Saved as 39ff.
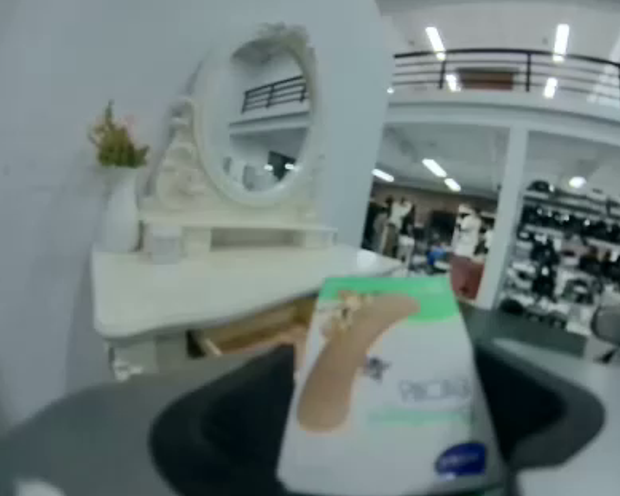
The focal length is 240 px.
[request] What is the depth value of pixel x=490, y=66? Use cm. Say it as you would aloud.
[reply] Two hundred eighteen centimetres.
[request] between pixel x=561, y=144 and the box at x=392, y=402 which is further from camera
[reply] Pixel x=561, y=144.
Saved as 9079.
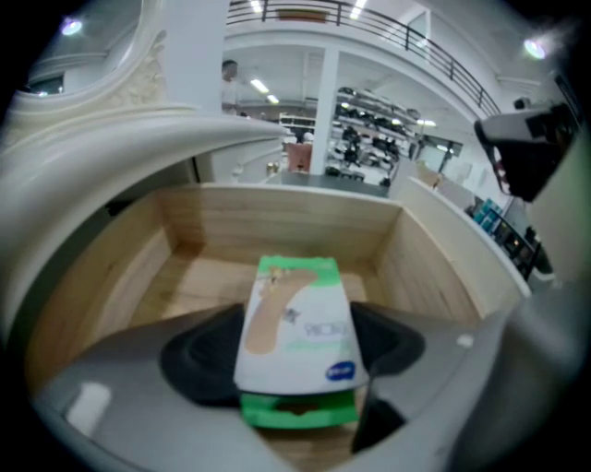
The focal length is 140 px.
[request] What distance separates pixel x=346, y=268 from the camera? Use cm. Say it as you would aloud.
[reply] Fifteen centimetres.
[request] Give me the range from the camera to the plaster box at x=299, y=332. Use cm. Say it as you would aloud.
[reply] Seven centimetres.
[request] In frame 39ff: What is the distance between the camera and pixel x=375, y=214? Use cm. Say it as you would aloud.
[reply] Five hundred fourteen centimetres.
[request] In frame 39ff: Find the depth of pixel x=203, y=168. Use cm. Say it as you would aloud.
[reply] Seventy-three centimetres.
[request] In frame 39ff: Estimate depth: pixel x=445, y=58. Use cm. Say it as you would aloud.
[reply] Two hundred sixty-five centimetres.
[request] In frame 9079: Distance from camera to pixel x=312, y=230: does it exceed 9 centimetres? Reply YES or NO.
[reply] YES.
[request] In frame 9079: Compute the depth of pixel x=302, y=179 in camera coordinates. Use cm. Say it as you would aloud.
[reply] Two hundred twenty-nine centimetres.
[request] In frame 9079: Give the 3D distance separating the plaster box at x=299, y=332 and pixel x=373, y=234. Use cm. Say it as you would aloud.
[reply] Eleven centimetres.
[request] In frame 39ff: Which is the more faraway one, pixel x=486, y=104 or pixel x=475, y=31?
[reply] Pixel x=475, y=31.
